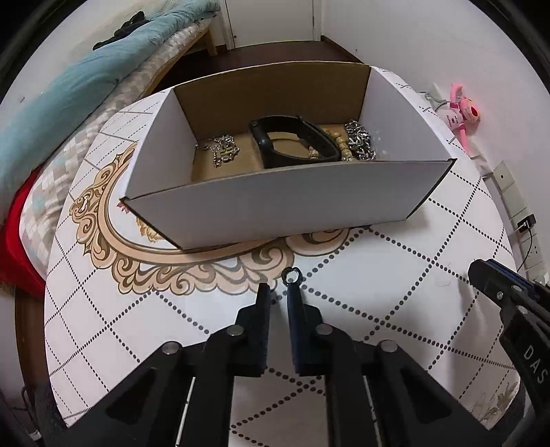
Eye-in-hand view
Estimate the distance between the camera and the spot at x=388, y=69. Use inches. 31.0
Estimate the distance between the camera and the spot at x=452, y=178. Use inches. 6.2
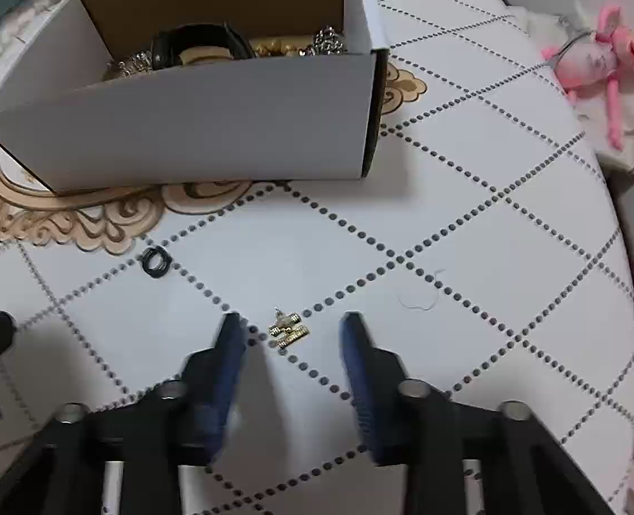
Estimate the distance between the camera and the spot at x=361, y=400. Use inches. 3.4
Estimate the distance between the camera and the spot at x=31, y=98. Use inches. 4.8
